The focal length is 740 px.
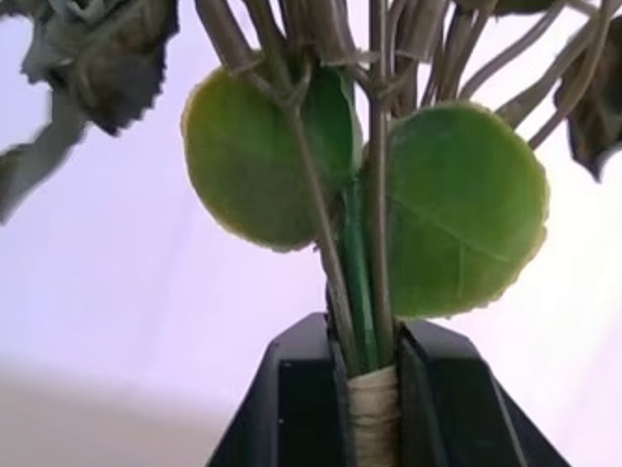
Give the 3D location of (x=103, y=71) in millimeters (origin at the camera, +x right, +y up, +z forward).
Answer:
(-30, 24, 109)

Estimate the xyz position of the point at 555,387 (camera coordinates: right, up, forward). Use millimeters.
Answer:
(224, -142, 669)

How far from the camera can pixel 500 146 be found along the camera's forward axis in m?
0.09

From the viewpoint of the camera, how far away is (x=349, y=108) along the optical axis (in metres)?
0.09

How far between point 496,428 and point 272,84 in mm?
49

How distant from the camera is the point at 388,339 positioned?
9.1cm

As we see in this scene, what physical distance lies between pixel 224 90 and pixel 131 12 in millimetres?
23

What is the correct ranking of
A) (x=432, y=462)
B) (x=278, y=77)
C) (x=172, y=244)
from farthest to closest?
(x=172, y=244) → (x=278, y=77) → (x=432, y=462)

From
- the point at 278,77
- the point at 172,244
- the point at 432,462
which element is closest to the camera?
the point at 432,462

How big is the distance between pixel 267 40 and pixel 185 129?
0.02 metres

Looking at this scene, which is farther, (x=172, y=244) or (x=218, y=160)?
(x=172, y=244)

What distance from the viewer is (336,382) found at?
80 mm

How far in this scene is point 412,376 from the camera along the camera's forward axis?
85 mm

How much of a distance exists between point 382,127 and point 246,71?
0.02 meters

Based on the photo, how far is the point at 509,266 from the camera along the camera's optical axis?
9.1cm

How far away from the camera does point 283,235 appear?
95 mm

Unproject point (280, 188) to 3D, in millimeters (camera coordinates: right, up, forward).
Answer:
(-4, 5, 94)

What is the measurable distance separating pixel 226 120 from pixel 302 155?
0.01m

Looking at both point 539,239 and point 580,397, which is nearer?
point 539,239

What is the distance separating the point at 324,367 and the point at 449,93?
1.78 inches

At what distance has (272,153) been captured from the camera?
0.306 feet

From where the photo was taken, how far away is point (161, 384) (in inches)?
22.96

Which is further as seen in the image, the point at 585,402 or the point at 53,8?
the point at 585,402
